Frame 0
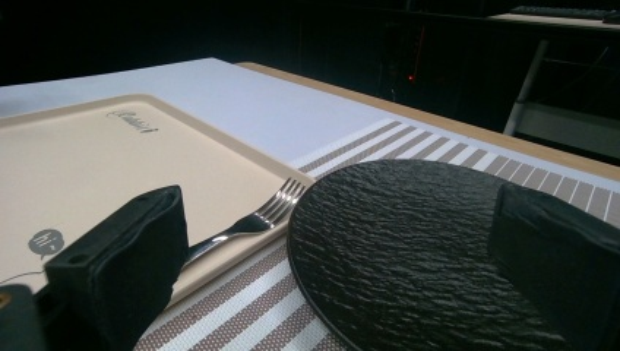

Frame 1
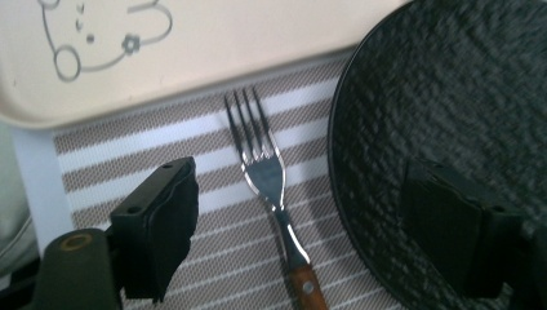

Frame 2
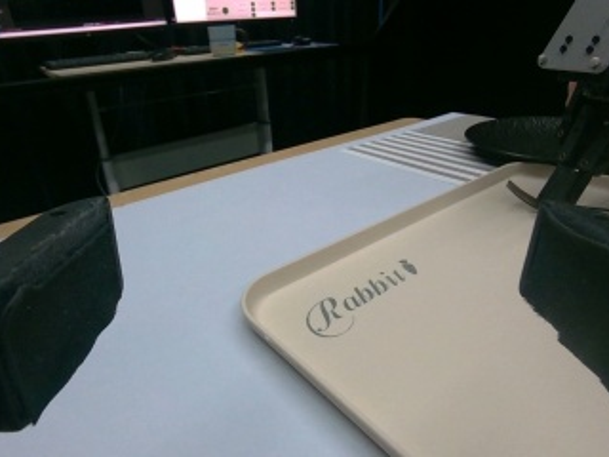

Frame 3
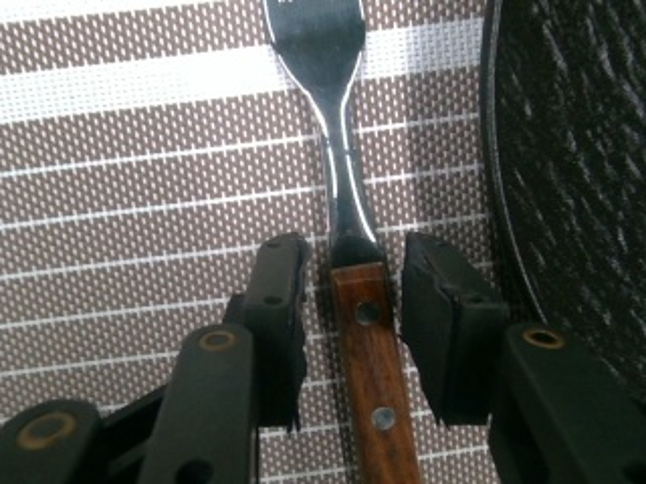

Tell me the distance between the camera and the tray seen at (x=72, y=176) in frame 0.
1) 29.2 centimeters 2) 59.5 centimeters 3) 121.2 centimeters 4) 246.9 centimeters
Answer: 1
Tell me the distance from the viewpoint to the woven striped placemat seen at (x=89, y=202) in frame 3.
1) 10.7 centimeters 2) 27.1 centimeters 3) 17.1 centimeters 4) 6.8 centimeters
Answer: 1
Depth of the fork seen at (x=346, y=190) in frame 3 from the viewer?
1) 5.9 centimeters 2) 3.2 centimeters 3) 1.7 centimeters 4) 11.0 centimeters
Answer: 4
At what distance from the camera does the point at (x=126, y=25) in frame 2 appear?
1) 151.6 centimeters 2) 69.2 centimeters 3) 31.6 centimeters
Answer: 1
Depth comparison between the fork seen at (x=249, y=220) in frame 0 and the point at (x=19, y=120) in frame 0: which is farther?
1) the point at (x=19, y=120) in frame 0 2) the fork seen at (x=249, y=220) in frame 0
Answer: 1
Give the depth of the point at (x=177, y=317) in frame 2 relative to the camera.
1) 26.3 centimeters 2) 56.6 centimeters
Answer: 1
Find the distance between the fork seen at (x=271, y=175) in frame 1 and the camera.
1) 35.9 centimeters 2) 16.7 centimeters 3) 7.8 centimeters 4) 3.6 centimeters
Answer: 2
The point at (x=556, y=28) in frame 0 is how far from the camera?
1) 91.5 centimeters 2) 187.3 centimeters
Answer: 1
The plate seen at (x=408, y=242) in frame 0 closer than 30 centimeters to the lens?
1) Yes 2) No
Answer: 1
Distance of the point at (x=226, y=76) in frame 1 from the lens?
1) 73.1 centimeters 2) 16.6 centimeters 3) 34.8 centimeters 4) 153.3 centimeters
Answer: 2
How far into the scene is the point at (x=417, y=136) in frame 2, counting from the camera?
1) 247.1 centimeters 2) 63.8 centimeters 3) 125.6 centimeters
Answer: 2
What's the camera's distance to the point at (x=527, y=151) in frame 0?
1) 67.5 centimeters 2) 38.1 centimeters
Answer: 2
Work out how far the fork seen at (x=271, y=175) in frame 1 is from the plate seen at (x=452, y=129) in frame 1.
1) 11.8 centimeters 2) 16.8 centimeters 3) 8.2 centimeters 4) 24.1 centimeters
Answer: 1
